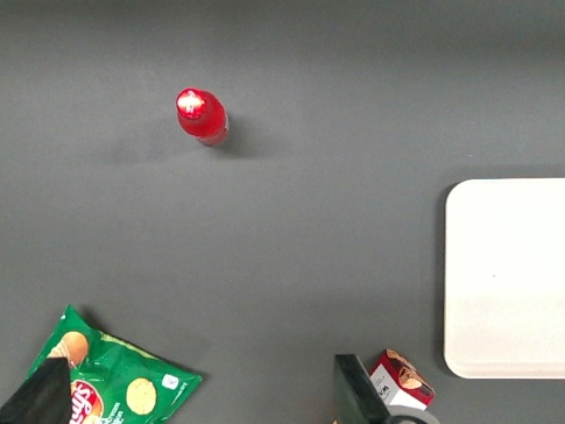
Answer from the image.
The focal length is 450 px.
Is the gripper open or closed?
The gripper is open.
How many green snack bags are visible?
One bag
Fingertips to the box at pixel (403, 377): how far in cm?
My estimate: 44.5 cm.
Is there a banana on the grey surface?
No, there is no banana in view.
